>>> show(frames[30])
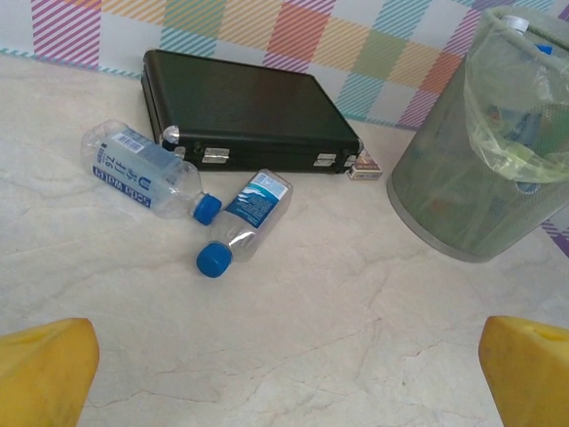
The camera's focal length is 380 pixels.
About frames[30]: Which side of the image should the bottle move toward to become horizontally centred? right
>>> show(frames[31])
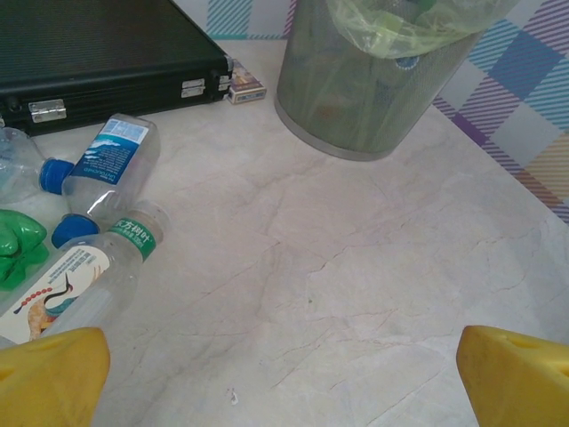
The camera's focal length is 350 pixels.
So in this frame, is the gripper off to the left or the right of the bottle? right
